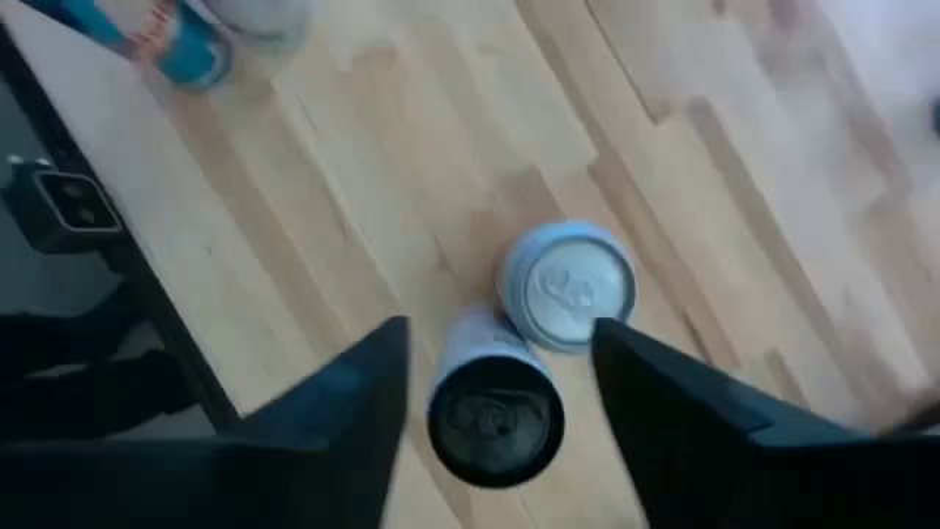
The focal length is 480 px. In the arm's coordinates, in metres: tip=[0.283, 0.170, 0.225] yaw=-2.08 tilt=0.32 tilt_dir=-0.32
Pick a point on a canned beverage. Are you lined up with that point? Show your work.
Canned beverage: pixel (566, 284)
Going straight down, the gripper lands at: (506, 287)
Error right in the picture ≈ 0.028 m
Error up in the picture ≈ 0.004 m
Picture right, in the arm's axes = (cos(yaw), sin(yaw)) = (cos(-2.08), sin(-2.08)) = (-0.487, -0.873)
Picture up, in the arm's axes = (-sin(yaw), cos(yaw)) = (0.873, -0.487)
Move = error right × picture right + error up × picture up = 0.028 × (-0.487, -0.873) + 0.004 × (0.873, -0.487) = (-0.010, -0.026) m
Target = tip + move = (0.283, 0.170) + (-0.010, -0.026) = (0.273, 0.144) m
Length of the move = √((-0.010)² + (-0.026)²) = 0.028 m
Lined up (within 0.02 m)? 0.028 ≥ 0.02, so no
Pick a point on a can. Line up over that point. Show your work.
Can: pixel (152, 30)
Going straight down, the gripper lands at: (506, 287)
Error right in the picture ≈ -0.190 m
Error up in the picture ≈ 0.135 m
Picture right, in the arm's axes = (cos(yaw), sin(yaw)) = (cos(-2.08), sin(-2.08)) = (-0.487, -0.873)
Picture up, in the arm's axes = (-sin(yaw), cos(yaw)) = (0.873, -0.487)
Move = error right × picture right + error up × picture up = -0.190 × (-0.487, -0.873) + 0.135 × (0.873, -0.487) = (0.210, 0.100) m
Target = tip + move = (0.283, 0.170) + (0.210, 0.100) = (0.493, 0.270) m
Length of the move = √(0.210² + 0.100²) = 0.233 m
Lined up already (within 0.02 m)? 0.233 ≥ 0.02, so no
